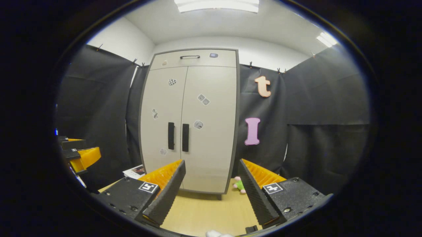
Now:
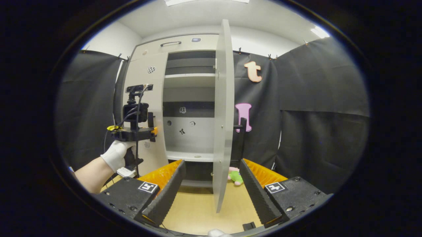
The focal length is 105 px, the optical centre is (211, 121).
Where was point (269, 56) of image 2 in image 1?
[278, 70]
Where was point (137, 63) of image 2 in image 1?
[157, 73]
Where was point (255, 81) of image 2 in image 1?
[264, 96]
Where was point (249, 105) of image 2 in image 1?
[258, 119]
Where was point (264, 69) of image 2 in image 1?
[274, 84]
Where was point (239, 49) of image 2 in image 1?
[250, 63]
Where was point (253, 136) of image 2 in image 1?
[260, 149]
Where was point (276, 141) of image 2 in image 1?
[282, 153]
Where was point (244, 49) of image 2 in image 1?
[255, 64]
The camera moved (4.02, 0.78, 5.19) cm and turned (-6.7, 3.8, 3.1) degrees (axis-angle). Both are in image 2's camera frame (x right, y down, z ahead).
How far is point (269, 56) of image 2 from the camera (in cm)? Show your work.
In image 1: (278, 70)
Lens distortion: too large to triangulate
Depth ≈ 94.2 cm
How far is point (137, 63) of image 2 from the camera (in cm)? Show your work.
In image 1: (157, 73)
Lens distortion: too large to triangulate
Depth ≈ 38.4 cm
